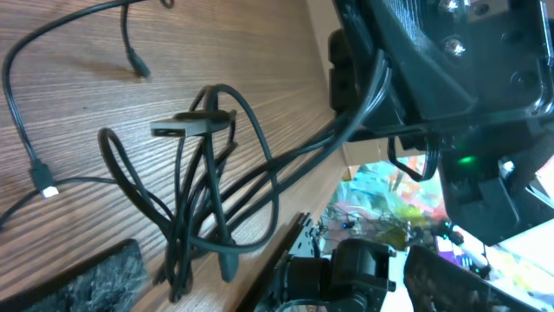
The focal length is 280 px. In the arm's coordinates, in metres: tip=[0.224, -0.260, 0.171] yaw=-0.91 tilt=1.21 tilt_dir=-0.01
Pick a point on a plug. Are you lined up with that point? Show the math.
Plug: pixel (41, 174)
Where the gripper would land, going straight down: (38, 257)
Error right in the image: about -0.014 m
Error up in the image: about 0.054 m
Image right, in the arm's axes = (cos(yaw), sin(yaw)) = (cos(-0.91), sin(-0.91)) = (0.614, -0.790)
Image up, in the arm's axes = (-sin(yaw), cos(yaw)) = (0.790, 0.614)
Move = error right * image right + error up * image up = -0.014 * (0.614, -0.790) + 0.054 * (0.790, 0.614) = (0.034, 0.044) m
Target = tip + move = (0.224, -0.260) + (0.034, 0.044) = (0.258, -0.216) m
Distance to move = sqrt(0.034^2 + 0.044^2) = 0.056 m
Lined up (within 0.02 m)? 0.056 >= 0.02, so no
